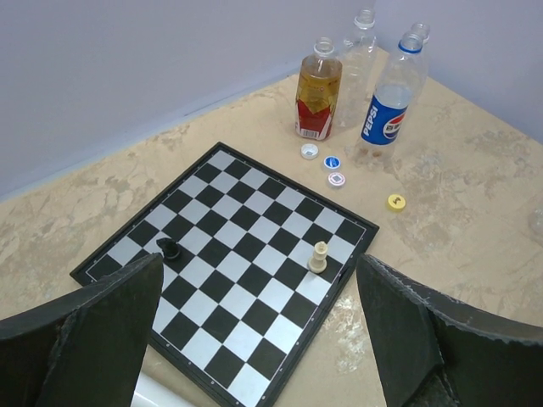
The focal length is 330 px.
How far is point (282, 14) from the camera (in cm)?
68.1
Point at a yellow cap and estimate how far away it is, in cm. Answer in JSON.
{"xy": [396, 201], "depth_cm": 54.2}
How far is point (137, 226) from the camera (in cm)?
49.1
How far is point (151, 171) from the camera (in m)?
0.582
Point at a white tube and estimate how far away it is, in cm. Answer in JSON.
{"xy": [149, 393], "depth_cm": 35.5}
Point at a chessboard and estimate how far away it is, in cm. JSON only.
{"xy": [243, 307], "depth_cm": 42.4}
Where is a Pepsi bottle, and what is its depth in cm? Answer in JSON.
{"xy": [402, 78], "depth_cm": 45.5}
